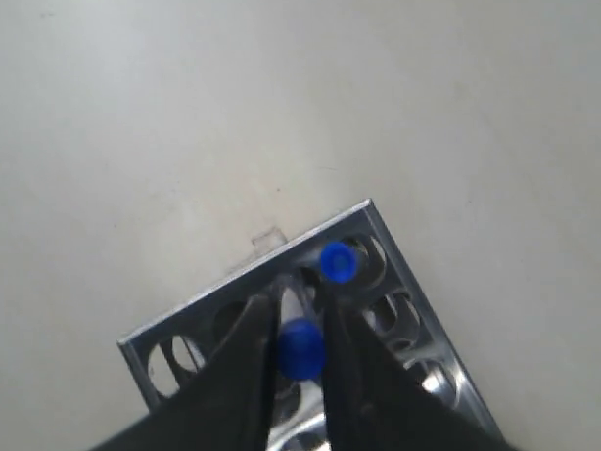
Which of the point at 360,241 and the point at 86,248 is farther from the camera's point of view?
the point at 86,248

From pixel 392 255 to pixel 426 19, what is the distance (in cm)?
16.3

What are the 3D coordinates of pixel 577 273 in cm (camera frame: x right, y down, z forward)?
(15.0, 2.6, 26.4)

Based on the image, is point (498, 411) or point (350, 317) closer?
point (350, 317)

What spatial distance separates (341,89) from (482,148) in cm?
8.5

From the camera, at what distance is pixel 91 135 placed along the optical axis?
0.865ft

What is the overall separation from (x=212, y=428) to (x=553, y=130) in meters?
0.266

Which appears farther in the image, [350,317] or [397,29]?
[397,29]

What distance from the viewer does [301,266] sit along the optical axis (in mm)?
176

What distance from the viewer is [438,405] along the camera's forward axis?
7.4 centimetres

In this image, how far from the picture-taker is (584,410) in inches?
10.26

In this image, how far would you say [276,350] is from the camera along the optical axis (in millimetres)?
108

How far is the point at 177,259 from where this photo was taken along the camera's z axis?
261 millimetres

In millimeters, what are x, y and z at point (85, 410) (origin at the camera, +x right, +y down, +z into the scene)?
(-110, 94, 255)

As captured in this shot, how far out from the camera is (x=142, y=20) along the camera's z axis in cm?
26.8

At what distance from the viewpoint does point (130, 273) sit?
26.0 cm

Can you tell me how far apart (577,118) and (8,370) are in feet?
1.097

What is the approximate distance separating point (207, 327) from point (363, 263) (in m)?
0.060

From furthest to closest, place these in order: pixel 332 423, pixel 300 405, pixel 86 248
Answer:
pixel 86 248, pixel 300 405, pixel 332 423

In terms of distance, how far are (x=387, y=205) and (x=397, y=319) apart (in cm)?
10.0

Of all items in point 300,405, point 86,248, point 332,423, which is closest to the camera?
point 332,423

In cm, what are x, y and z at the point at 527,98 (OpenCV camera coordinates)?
(12.7, -7.2, 26.9)

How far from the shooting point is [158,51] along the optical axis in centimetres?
26.7
